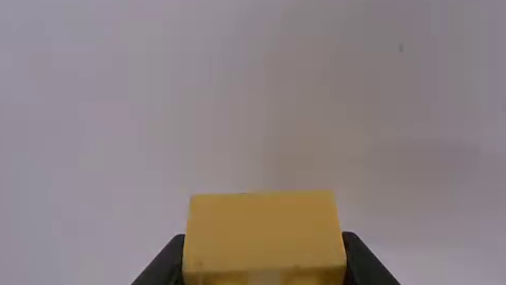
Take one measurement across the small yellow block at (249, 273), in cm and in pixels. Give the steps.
Actual size: about 3.1 cm
Edge pixels: (183, 276), (344, 271)
Size in pixels = sqrt((344 - 183)^2 + (276 - 271)^2) = 161 px
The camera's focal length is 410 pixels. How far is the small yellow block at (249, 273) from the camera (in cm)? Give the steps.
Depth = focal length * actual size / size in pixels = 410 * 3.1 / 161 = 7.9 cm
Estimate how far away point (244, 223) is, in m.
0.08
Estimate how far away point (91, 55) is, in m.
0.13
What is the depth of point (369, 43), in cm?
11.8
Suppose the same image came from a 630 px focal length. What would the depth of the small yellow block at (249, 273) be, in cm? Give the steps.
Depth = focal length * actual size / size in pixels = 630 * 3.1 / 161 = 12.1 cm
